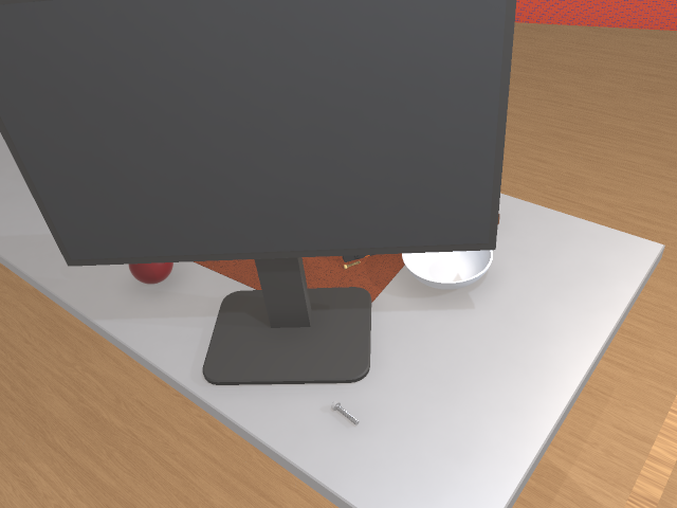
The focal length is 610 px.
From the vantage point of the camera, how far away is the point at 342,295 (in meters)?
0.884

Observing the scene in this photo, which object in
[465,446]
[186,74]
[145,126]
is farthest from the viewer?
[465,446]

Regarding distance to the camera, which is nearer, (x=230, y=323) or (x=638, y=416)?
(x=230, y=323)

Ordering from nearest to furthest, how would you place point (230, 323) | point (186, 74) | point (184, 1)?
point (184, 1)
point (186, 74)
point (230, 323)

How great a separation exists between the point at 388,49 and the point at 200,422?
4.560 feet

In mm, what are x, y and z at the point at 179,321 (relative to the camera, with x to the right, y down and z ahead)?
(-231, 97, 893)

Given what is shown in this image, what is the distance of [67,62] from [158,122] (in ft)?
0.329

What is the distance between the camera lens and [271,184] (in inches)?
26.88

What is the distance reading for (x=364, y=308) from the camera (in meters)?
0.860

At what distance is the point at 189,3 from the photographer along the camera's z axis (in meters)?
0.560

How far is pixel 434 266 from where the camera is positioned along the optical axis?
92.3 centimetres

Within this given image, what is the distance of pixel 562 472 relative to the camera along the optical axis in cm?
150.1

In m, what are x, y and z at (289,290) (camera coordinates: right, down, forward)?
(-0.064, 0.047, 0.800)

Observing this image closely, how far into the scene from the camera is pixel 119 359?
76.14 inches

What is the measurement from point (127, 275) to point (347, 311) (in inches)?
14.77

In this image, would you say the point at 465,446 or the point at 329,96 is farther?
the point at 465,446

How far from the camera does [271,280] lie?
79.1 centimetres

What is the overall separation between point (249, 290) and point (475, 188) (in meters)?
0.392

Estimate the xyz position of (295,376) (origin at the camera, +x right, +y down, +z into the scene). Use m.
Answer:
(-0.054, 0.155, 0.779)

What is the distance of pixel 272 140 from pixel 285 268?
7.43 inches

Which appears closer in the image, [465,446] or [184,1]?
[184,1]

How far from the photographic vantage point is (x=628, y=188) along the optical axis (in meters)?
2.350

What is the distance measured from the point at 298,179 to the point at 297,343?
249mm
